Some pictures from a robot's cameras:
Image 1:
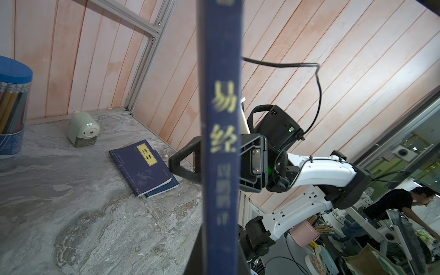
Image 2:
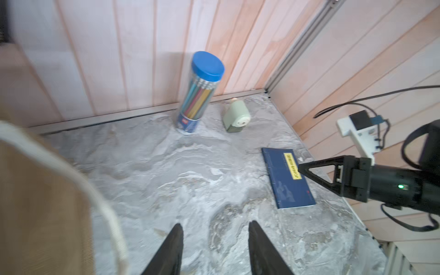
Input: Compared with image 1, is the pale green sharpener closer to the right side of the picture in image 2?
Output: yes
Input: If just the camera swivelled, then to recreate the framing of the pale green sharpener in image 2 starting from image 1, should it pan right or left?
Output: left
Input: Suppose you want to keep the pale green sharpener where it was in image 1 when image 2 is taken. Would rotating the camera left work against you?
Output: yes
